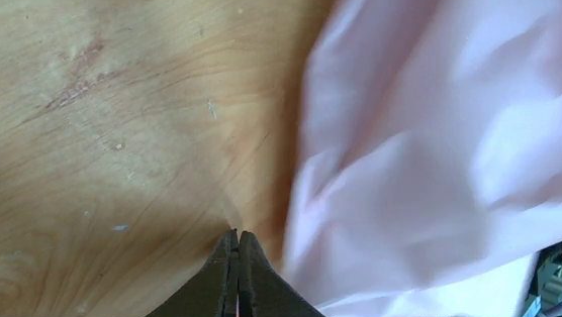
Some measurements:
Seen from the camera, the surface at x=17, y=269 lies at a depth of 10.6 cm.
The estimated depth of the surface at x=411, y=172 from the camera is 14.4 cm.
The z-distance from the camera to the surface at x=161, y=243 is 13.3 cm.
